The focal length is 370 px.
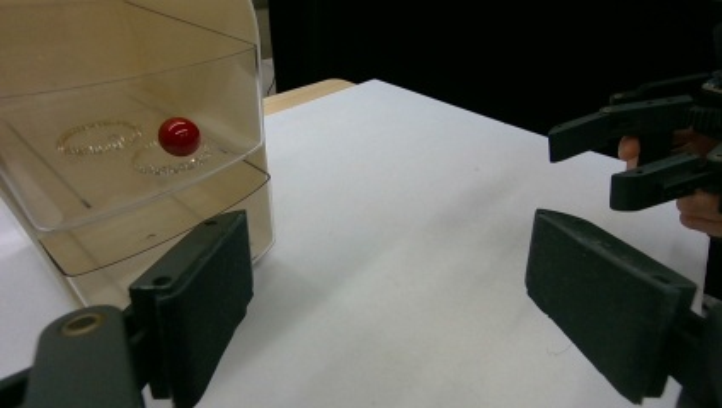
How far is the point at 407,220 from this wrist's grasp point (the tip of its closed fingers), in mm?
239

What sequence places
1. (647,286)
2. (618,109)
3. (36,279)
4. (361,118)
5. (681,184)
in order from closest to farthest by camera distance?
(647,286) → (681,184) → (618,109) → (36,279) → (361,118)

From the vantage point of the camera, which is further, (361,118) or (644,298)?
(361,118)

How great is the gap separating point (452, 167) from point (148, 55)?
12.48 inches

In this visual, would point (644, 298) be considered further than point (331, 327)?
No

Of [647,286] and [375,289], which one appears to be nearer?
[647,286]

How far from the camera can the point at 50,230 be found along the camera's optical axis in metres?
0.153

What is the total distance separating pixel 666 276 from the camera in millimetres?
63

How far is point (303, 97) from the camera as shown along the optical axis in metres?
0.617

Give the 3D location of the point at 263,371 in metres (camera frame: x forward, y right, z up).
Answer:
(0.221, -0.059, -0.100)

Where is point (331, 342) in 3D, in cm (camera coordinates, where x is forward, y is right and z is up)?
(24.0, -1.9, -9.0)

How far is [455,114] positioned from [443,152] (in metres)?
0.127

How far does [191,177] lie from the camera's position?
0.585ft

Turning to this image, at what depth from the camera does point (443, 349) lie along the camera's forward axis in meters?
0.242

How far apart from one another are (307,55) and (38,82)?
1090 millimetres

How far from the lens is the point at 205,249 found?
74mm

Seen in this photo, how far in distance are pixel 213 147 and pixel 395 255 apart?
6.92 inches

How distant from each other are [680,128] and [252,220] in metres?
0.284

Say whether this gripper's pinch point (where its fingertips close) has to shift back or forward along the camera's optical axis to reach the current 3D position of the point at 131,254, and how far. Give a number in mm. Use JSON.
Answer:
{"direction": "forward", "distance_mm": 66}

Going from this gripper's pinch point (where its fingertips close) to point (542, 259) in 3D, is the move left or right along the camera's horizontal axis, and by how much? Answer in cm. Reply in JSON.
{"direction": "right", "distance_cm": 3.4}

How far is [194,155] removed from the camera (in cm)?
18.5

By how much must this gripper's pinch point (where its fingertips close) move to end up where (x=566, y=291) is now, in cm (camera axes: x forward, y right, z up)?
(-3.2, 3.6, -1.2)

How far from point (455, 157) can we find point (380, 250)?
0.196 meters

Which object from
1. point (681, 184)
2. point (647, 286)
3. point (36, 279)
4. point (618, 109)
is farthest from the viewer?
point (36, 279)

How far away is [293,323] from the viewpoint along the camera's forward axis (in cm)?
25.0

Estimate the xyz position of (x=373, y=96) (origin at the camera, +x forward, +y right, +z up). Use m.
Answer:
(0.600, 0.021, 0.176)

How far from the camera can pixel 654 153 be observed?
247mm
